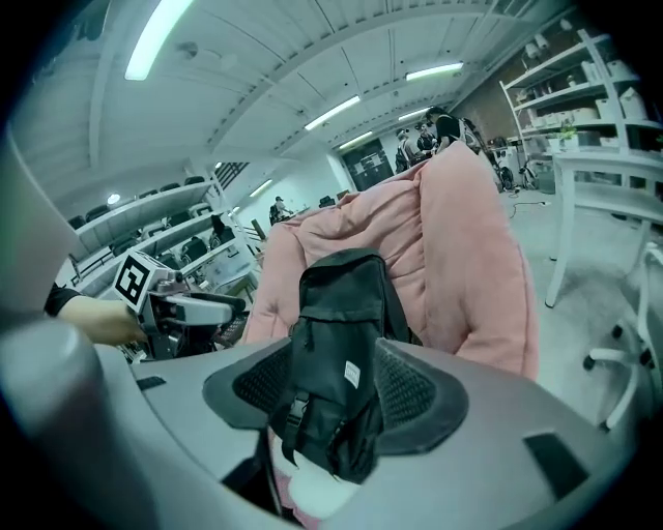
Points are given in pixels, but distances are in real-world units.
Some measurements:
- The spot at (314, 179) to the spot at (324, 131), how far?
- 1.62 meters.
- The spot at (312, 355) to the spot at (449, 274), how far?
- 0.31 meters.
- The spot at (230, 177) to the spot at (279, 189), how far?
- 1.89 meters.
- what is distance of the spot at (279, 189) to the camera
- 5.51 meters.
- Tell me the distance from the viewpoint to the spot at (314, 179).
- 5.09 meters.
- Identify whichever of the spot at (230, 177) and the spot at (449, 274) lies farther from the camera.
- The spot at (230, 177).
